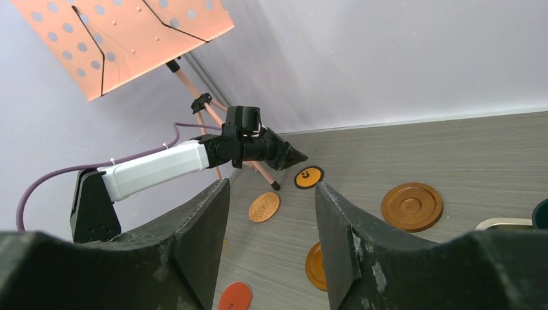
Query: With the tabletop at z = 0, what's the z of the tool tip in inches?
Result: 15.6 in
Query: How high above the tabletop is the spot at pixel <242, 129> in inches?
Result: 9.8 in
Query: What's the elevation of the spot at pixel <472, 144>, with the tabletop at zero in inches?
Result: 0.0 in
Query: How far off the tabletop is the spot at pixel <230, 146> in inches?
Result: 9.9 in
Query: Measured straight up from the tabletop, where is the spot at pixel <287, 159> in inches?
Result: 4.4 in
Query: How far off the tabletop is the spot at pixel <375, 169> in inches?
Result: 0.0 in
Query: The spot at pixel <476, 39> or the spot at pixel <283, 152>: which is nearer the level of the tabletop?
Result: The spot at pixel <283, 152>
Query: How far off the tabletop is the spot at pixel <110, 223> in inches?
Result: 12.6 in
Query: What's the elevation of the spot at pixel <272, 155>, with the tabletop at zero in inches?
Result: 5.8 in
